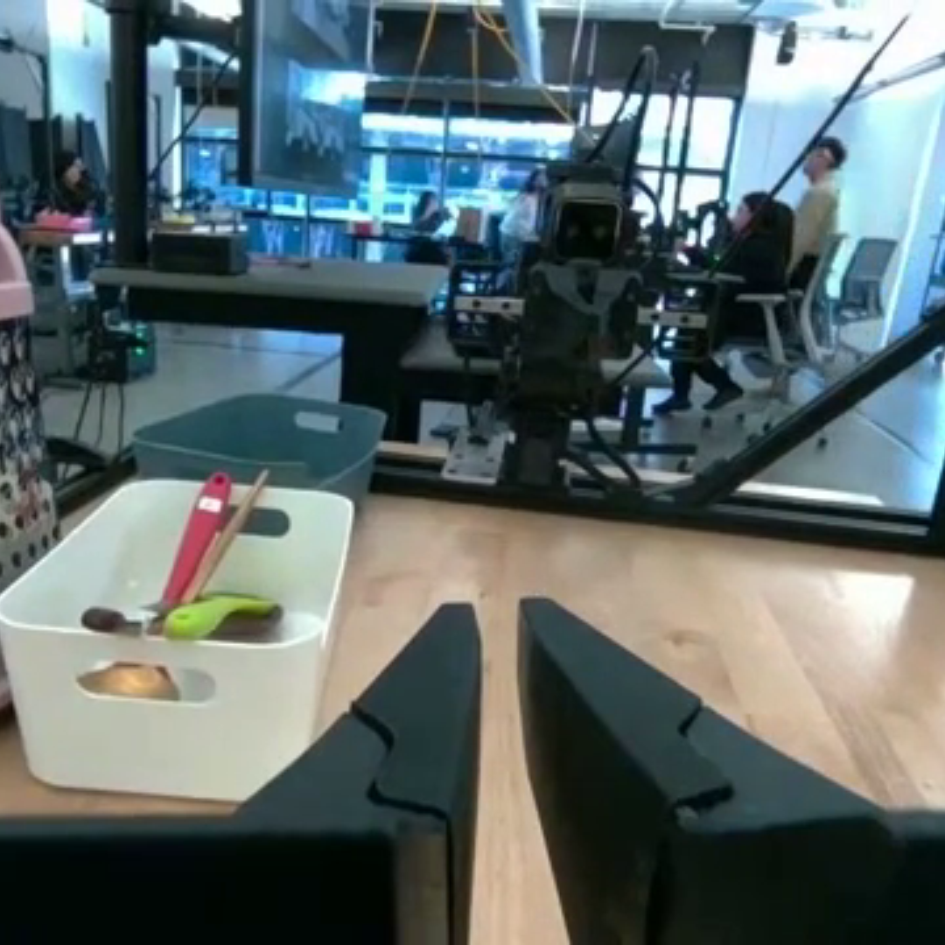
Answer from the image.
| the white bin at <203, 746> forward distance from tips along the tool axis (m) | 0.199 |
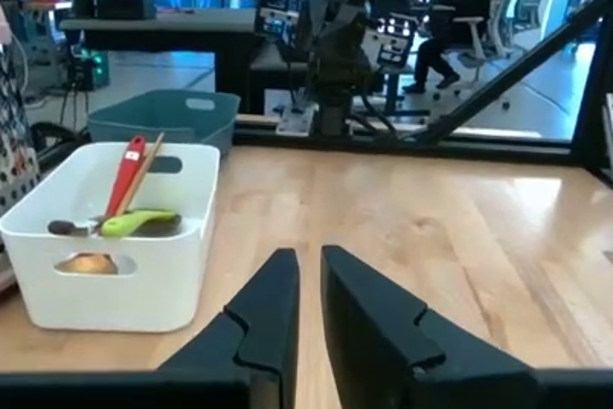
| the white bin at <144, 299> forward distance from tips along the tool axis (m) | 0.195 |
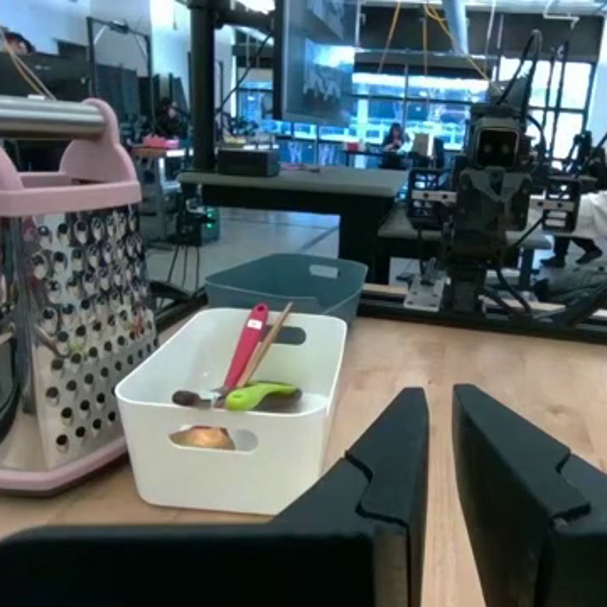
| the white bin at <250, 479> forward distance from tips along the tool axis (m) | 0.199 |
